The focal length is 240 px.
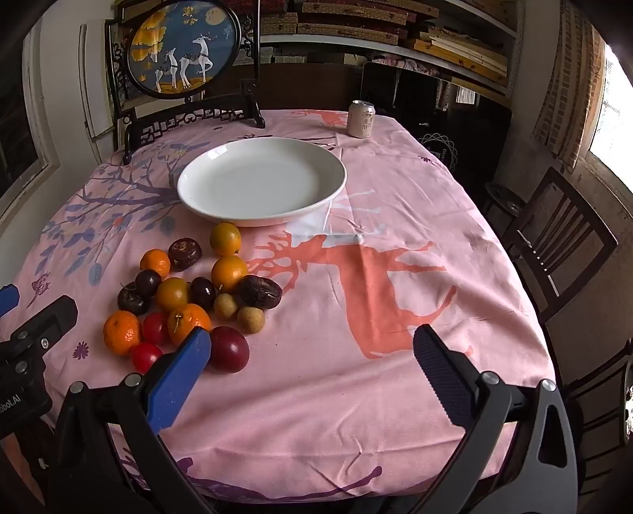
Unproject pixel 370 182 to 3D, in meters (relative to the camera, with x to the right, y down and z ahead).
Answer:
(0.096, -0.128, 0.390)

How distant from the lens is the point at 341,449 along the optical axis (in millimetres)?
139

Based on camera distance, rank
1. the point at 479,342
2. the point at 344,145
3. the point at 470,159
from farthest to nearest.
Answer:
the point at 470,159 → the point at 344,145 → the point at 479,342

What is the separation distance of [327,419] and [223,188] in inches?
13.36

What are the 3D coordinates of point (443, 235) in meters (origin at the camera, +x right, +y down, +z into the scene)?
(0.187, -0.034, 0.314)

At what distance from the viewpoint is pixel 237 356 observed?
17.2cm

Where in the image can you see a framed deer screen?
[184,48]

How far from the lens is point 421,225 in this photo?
0.325 meters

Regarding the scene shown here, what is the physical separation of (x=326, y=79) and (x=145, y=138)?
0.944 meters

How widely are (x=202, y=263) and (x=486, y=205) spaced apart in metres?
1.495

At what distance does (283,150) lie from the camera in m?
0.426

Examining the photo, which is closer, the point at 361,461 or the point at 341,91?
the point at 361,461

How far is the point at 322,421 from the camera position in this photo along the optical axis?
0.154 metres

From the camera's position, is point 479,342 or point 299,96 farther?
point 299,96

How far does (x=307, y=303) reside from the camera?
0.237 m

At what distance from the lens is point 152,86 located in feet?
1.297

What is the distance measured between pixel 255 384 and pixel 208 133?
60.6 centimetres

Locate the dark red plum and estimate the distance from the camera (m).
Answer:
[228,349], 0.170 m

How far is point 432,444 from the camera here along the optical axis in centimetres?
13.7

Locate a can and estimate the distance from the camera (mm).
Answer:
(361, 119), 508 mm
